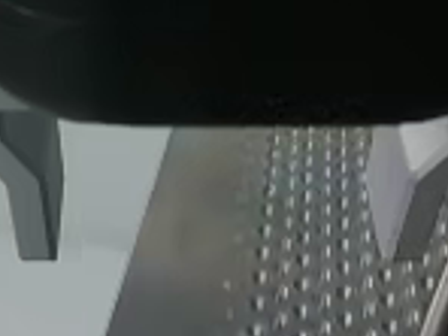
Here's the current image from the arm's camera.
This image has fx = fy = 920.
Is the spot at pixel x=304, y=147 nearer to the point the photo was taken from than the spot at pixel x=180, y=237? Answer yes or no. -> no
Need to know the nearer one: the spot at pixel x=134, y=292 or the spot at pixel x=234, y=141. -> the spot at pixel x=134, y=292
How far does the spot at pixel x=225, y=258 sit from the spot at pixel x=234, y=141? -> 12 cm
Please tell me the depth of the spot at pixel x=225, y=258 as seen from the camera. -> 44 cm
